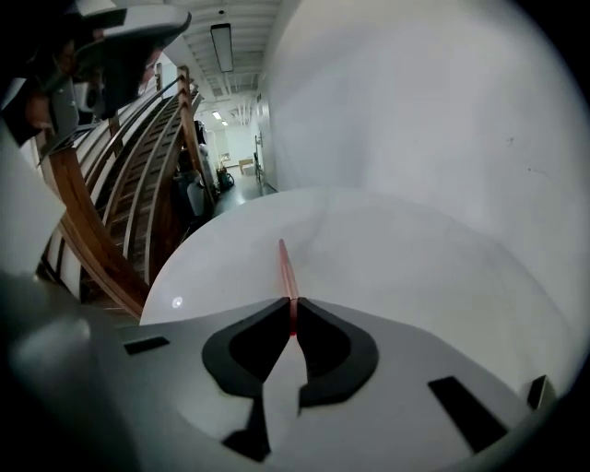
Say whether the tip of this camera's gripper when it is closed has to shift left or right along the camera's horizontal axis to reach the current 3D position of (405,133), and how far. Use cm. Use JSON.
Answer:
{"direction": "right", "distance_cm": 33.6}

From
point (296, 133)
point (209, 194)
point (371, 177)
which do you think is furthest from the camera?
point (209, 194)

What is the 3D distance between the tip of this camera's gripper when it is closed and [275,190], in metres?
2.79

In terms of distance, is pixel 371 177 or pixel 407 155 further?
pixel 371 177

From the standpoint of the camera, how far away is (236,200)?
2574mm

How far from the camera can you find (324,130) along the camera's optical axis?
70.5cm

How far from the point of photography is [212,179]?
2454 mm

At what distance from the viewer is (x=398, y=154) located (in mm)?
357

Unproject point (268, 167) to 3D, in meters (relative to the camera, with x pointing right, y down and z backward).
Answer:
(-0.541, -1.268, -2.559)

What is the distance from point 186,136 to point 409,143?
2.54 meters

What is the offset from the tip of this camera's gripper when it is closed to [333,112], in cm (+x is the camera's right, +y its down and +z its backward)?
(19.5, -66.7, -46.5)

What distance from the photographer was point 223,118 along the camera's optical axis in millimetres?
3570

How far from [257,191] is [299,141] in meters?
2.03

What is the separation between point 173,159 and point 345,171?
6.536 ft

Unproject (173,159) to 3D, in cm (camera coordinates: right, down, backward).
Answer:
(-152.9, -90.2, -129.1)

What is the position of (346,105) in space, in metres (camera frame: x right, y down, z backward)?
(0.222, -0.567, -0.478)

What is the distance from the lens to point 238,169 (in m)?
4.36

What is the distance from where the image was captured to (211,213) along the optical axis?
2181 mm

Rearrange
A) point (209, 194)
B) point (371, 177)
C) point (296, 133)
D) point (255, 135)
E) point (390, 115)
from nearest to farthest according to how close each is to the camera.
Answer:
point (390, 115), point (371, 177), point (296, 133), point (209, 194), point (255, 135)

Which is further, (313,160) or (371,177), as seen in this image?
(313,160)

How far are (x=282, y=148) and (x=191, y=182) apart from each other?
120.2cm

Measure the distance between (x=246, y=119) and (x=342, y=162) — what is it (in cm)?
507.3

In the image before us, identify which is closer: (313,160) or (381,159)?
(381,159)

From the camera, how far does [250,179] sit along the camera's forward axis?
370.8cm

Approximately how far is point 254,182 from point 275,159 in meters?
1.63

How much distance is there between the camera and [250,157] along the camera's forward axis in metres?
4.26
